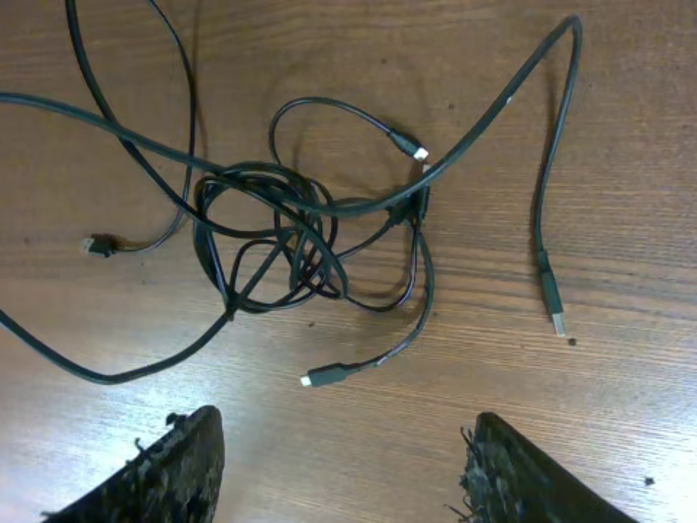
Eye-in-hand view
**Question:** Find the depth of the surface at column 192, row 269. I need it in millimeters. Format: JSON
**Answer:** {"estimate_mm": 367}

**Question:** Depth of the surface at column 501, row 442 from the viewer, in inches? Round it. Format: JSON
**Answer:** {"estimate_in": 3}

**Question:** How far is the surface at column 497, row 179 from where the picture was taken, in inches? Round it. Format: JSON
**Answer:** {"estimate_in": 11}

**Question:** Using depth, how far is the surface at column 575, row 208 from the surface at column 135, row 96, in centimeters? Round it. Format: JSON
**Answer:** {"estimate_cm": 32}

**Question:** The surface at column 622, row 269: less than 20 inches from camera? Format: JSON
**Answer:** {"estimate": true}

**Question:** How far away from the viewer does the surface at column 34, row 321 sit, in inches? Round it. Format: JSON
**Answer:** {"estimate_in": 17}

